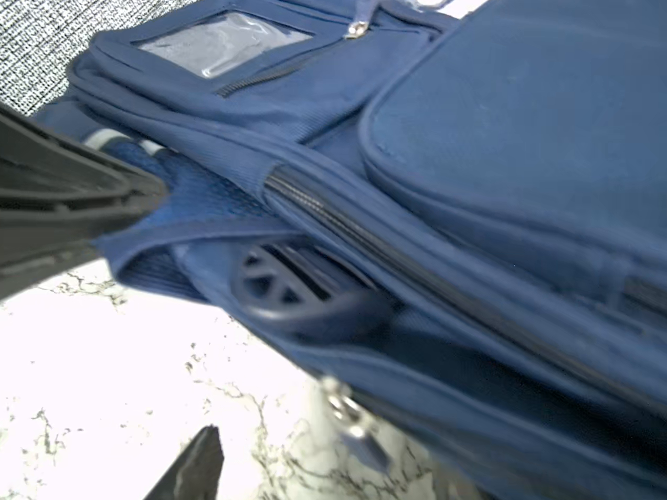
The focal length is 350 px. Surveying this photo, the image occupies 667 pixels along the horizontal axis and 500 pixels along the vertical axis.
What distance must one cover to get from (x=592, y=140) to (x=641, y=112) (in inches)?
0.63

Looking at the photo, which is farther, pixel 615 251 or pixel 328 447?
pixel 328 447

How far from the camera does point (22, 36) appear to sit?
1.192ft

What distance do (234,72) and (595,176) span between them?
0.15 meters

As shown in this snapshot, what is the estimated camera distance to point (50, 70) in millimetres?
389

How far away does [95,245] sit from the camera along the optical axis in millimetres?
94

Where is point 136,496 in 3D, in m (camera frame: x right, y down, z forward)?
(-0.089, 0.104, 0.158)

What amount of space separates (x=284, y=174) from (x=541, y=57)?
3.47 inches

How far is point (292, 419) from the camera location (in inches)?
6.30

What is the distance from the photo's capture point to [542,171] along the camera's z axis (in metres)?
0.08

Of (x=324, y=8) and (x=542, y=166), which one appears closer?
(x=542, y=166)

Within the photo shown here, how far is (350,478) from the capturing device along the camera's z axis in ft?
0.47

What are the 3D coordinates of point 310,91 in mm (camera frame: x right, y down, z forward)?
(-9, -59, 141)

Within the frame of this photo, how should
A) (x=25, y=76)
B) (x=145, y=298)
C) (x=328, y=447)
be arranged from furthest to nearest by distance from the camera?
(x=25, y=76) → (x=145, y=298) → (x=328, y=447)

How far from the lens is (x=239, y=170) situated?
0.11 meters

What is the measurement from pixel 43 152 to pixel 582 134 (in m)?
0.14

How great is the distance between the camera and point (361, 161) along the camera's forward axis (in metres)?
0.10

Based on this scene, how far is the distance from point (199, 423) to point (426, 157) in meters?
0.15

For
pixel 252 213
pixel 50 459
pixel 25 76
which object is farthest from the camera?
pixel 25 76

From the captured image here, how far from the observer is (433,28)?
0.554ft

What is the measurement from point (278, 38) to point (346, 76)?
0.07 meters

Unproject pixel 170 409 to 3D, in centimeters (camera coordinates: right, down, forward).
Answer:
(-8.2, 7.5, 17.6)

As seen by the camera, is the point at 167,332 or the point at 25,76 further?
the point at 25,76
